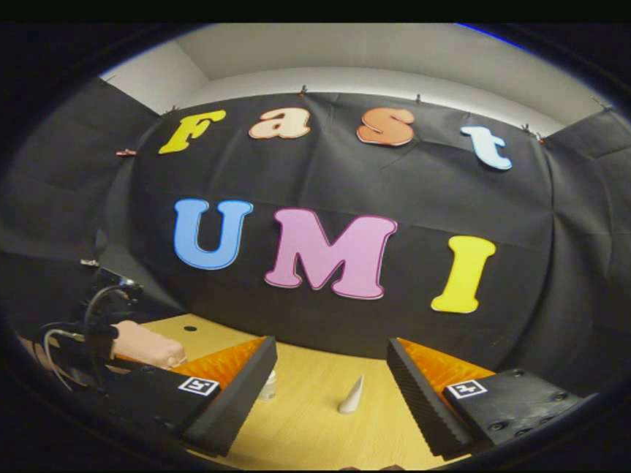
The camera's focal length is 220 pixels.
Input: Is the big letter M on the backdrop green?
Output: No, the letter M is pink or light purple.
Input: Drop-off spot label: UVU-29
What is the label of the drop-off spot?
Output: UVU-29
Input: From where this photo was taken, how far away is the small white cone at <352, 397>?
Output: Approximately 0.348m.
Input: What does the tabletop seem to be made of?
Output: It seems to be made of light-coloured wood or a wood-look board.
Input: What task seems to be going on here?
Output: The gripper seems to be reaching toward a small pale pointed object on the table, perhaps to pick it up.
